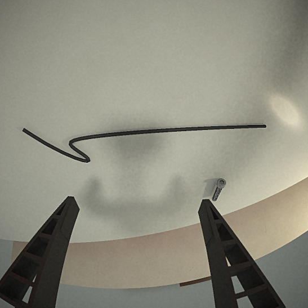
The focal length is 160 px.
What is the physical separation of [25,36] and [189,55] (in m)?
0.123

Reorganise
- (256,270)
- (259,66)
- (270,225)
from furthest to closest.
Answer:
1. (270,225)
2. (259,66)
3. (256,270)

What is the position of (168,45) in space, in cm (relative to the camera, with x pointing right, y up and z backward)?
(1.0, 7.6, -9.5)

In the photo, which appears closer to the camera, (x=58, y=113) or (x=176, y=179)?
(x=58, y=113)

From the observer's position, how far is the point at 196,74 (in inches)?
4.51

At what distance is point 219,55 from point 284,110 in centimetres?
12.6

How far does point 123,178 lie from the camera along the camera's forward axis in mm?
205

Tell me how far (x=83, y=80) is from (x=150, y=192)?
0.609ft

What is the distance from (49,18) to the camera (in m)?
0.063

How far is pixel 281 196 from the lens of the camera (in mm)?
490

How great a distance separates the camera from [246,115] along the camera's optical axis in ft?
0.501

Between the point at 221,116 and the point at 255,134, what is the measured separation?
0.228ft

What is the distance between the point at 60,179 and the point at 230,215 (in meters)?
0.558

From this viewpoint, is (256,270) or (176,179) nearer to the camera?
(256,270)

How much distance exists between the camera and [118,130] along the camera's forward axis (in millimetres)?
146

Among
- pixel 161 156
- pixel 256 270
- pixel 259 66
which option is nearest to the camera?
pixel 256 270

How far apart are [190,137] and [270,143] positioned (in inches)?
5.44

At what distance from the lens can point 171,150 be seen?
0.581 ft

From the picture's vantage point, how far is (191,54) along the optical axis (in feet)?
0.334

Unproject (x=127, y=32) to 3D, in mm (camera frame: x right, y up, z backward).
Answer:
(-17, 80, -85)

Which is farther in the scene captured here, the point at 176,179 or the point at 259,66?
the point at 176,179

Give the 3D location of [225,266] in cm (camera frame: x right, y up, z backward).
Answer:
(3.8, -5.9, -6.5)

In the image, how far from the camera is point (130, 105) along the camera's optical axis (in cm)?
12.9
